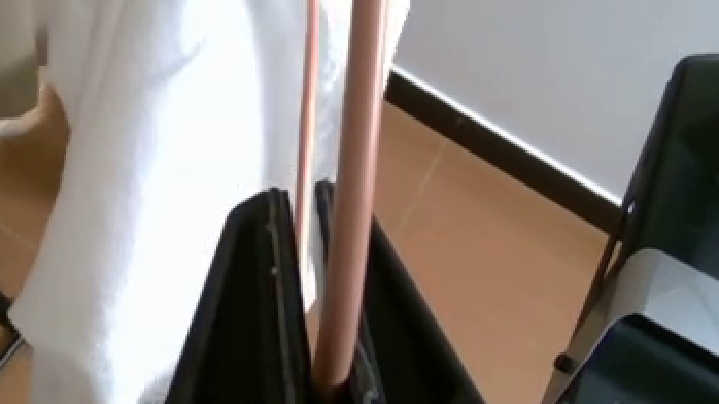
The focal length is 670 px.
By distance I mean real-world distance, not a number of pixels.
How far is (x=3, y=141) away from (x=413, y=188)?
0.910 metres

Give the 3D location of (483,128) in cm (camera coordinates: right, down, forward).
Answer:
(28.5, -17.0, 166.5)

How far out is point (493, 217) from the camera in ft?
5.332

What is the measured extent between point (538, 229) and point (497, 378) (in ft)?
1.336

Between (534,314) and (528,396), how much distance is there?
193 mm

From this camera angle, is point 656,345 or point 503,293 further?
point 503,293

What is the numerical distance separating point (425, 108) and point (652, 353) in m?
1.347

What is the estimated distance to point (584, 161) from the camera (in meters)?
1.643

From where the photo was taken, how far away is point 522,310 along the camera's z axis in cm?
150.7

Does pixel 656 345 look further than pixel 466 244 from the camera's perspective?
No

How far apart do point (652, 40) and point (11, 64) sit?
118.9cm

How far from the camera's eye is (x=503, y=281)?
153.4 cm

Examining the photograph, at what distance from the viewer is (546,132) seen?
1.637 m

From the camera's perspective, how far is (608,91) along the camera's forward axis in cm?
150.2

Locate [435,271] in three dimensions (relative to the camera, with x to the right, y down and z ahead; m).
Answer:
(0.161, 0.154, 1.495)

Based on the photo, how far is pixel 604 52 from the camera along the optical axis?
4.755ft

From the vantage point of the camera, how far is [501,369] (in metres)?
1.412

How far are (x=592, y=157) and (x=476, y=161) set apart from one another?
25.6 cm

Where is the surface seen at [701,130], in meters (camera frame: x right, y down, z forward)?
(0.227, -0.047, 0.493)

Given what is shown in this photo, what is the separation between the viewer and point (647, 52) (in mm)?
1414
